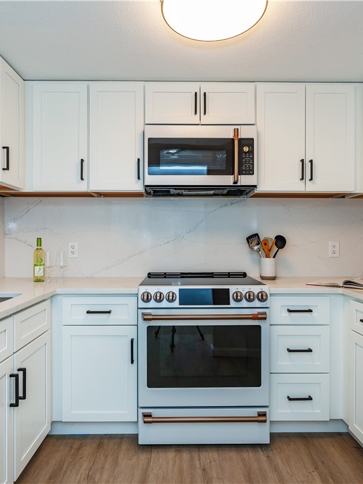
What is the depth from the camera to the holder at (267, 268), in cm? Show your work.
Edge pixels: (268, 257), (268, 280)
Real size parallel to the image plane ≈ 16.7 cm
Size in pixels = 280 - 257 = 23 px
Focal length ≈ 320 px
Distance from the camera = focal length × real size / size in pixels = 320 × 16.7 / 23 = 232.3 cm
